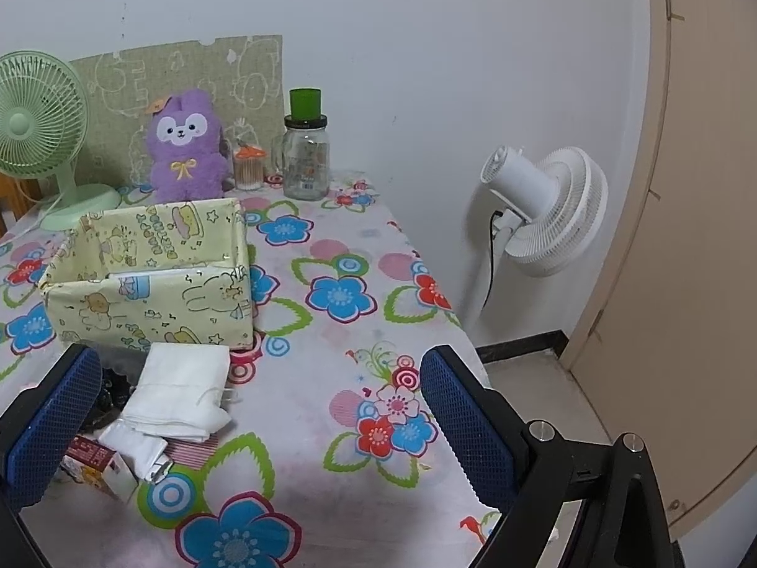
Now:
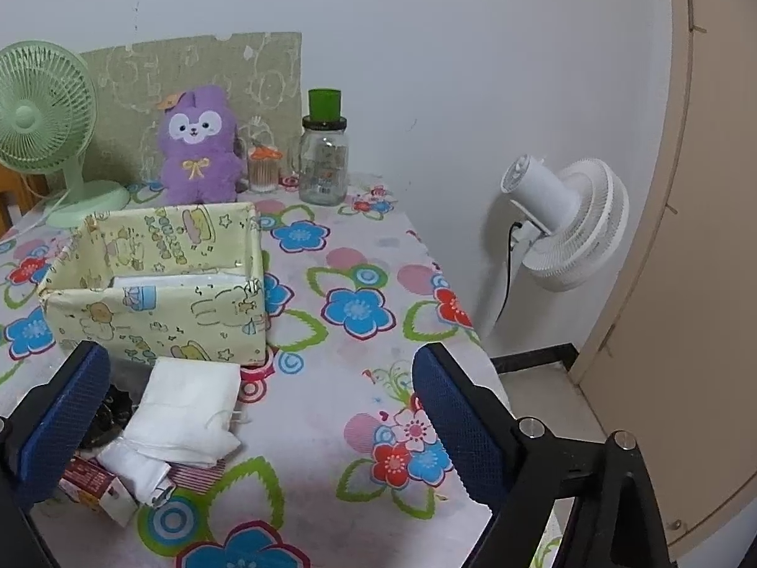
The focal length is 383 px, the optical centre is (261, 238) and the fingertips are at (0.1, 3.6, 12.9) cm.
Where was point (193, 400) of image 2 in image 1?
[186, 380]
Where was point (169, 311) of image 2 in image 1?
[162, 298]
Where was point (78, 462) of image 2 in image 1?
[81, 441]
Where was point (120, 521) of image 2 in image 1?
[121, 496]
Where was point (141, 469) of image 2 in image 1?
[140, 447]
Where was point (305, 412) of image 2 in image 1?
[292, 391]
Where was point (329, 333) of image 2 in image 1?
[313, 318]
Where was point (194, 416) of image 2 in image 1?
[187, 394]
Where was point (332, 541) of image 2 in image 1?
[322, 511]
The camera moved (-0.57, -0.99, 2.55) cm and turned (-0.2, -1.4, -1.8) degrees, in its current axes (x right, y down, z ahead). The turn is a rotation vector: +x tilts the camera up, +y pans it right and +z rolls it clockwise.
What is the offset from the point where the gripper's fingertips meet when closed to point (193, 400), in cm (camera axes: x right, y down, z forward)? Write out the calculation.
Match in image 1: (186, 380)
Lens distortion: too large to triangulate
Estimated depth ≈ 25.2 cm
Right of the camera ≈ -4.8 cm
Down from the camera ≈ 11.5 cm
From the fingertips = (right, down, depth) - fingertips = (-4.8, 11.5, 25.2) - (0.1, 3.6, 12.9) = (-4.9, 7.9, 12.3) cm
Would the fingertips close on that exact spot? no
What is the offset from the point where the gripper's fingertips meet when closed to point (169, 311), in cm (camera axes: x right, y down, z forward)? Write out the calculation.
Match in image 1: (162, 298)
Lens distortion: small
Corrected for the turn = (162, 298) rotated by (0.2, 1.4, 1.8) degrees = (170, 293)
Parallax in y = 293 - 311 = -18 px
Pixels from centre = 293 - 238 = 55 px
Depth = (focal length * move down - pixels from centre * move ahead) / parallax = (383 * (-0.99) - 55 * 2.55) / (-18) = (-379.17 - 140.25) / (-18) = -519.42 / (-18) = 28.9 cm
Right of the camera ≈ -7.1 cm
Down from the camera ≈ 5.7 cm
From the fingertips = (right, down, depth) - fingertips = (-7.1, 5.7, 28.9) - (0.1, 3.6, 12.9) = (-7.2, 2.1, 16.0) cm
Would the fingertips close on that exact spot? no
